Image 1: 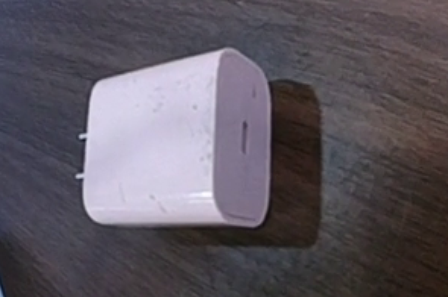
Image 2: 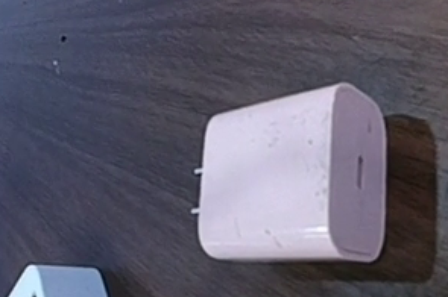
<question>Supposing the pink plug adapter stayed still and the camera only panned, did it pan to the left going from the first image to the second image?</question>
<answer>yes</answer>
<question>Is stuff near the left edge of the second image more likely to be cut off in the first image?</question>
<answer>yes</answer>
